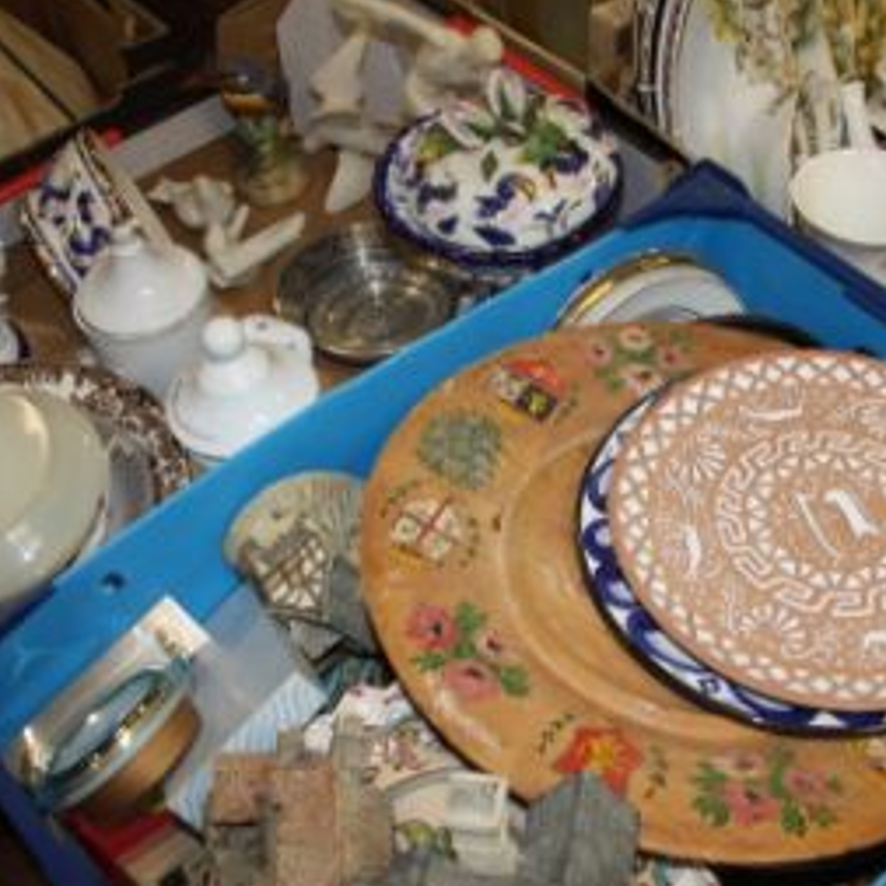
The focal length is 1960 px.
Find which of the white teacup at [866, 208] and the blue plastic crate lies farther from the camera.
The white teacup

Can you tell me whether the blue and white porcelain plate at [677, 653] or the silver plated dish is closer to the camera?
The blue and white porcelain plate

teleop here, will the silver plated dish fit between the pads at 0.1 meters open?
Nope

